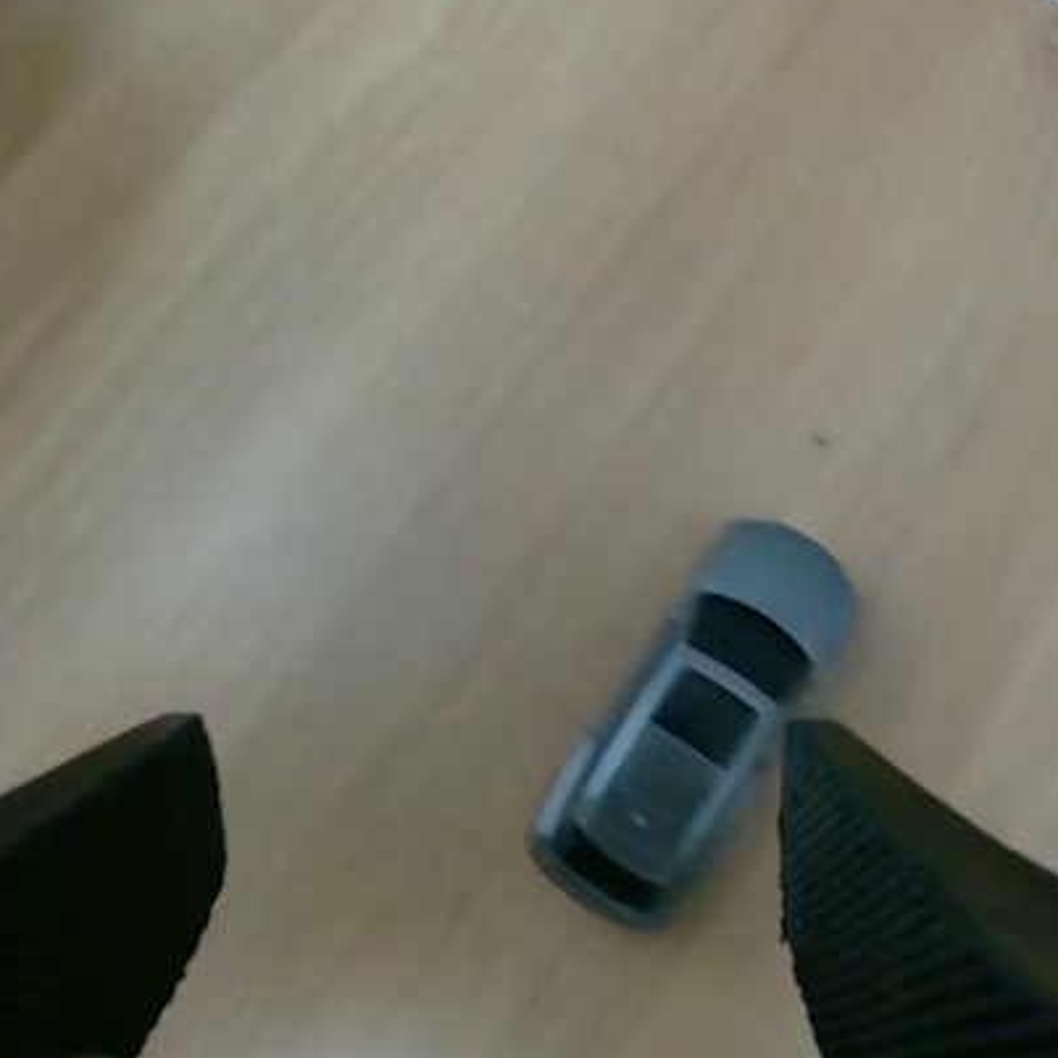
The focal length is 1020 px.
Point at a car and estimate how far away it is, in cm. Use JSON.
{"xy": [651, 793], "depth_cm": 14.8}
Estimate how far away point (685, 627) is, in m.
0.16
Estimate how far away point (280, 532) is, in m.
0.18
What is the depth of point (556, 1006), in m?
0.16
